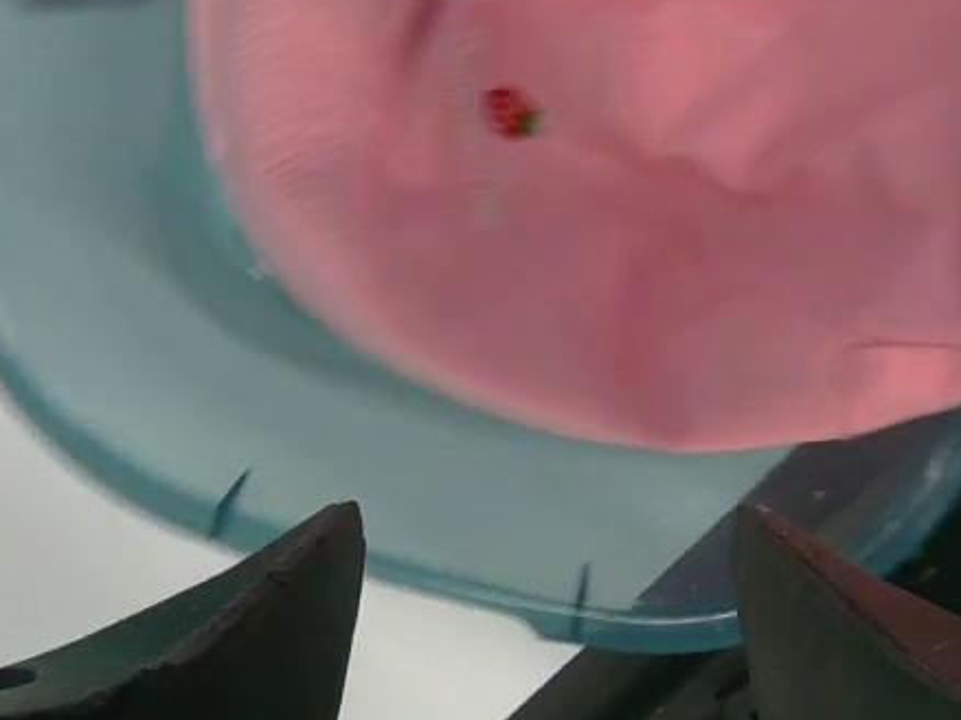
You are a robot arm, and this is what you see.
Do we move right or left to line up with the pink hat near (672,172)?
right
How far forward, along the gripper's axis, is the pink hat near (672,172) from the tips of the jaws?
~12.2 cm
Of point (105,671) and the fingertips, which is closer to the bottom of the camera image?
point (105,671)
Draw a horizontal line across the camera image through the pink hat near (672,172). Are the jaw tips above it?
no
